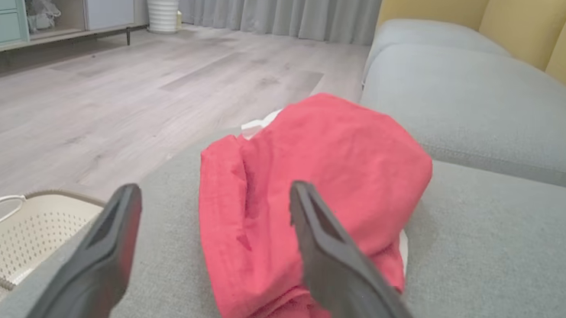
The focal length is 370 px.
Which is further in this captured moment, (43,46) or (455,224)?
(43,46)

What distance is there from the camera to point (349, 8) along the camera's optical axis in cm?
366.7

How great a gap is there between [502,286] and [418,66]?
925mm

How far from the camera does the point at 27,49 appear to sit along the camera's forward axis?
228.1cm

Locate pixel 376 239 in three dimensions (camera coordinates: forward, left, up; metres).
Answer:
(0.285, -0.066, -0.058)

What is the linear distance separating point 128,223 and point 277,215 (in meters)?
0.20

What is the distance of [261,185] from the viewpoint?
32.7cm

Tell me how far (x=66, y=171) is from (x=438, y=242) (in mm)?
1042

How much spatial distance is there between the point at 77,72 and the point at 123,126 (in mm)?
857

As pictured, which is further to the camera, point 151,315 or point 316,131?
point 316,131

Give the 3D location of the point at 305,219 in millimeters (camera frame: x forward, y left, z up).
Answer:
(92, -5, -15)

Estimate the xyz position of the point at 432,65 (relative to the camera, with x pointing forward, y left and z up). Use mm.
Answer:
(1166, -423, 270)

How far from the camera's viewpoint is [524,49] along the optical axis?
176.9 cm

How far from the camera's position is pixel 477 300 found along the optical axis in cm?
29.2

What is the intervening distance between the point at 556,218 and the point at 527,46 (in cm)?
161.6

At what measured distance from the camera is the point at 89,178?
40.33 inches

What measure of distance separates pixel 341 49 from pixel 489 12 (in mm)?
1188

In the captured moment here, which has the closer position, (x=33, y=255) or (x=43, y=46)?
(x=33, y=255)

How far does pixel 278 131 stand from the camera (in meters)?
0.35

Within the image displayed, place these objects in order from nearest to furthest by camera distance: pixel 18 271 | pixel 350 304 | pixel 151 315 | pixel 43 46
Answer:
pixel 350 304
pixel 151 315
pixel 18 271
pixel 43 46

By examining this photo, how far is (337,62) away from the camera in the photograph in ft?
9.56

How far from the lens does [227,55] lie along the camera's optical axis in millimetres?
2719

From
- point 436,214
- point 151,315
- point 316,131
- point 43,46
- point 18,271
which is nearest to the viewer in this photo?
point 151,315
